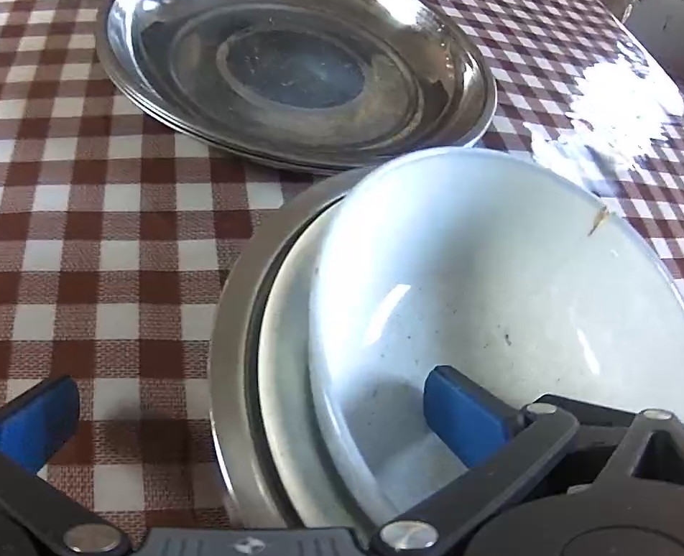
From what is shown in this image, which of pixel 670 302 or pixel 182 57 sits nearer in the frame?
pixel 670 302

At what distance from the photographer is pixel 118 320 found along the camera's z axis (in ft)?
0.534

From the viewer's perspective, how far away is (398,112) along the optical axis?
0.253m

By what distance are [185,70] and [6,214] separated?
0.112 m

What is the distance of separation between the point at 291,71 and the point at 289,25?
0.132 ft

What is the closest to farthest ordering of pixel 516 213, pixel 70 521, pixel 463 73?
pixel 70 521 → pixel 516 213 → pixel 463 73

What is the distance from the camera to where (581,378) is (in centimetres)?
15.5

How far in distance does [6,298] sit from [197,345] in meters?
0.068

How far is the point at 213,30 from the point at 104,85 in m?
0.069

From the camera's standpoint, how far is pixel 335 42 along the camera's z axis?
0.276 meters

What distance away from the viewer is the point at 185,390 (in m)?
0.156

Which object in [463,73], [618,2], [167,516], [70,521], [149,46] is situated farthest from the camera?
[618,2]

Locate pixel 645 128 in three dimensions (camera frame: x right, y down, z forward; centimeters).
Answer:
(24.1, -11.0, 35.7)

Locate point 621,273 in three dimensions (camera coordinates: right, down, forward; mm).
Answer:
(89, -1, 152)

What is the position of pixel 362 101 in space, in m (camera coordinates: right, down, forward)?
(0.012, -0.087, 0.255)

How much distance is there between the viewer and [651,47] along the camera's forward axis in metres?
1.561

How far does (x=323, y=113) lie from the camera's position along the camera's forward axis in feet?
0.802

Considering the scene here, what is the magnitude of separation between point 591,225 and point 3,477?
163 mm

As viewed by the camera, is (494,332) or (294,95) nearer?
(494,332)

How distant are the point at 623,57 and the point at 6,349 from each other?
53.0cm

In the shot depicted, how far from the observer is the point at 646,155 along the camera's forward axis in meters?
0.331

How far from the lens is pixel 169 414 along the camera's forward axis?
0.150m
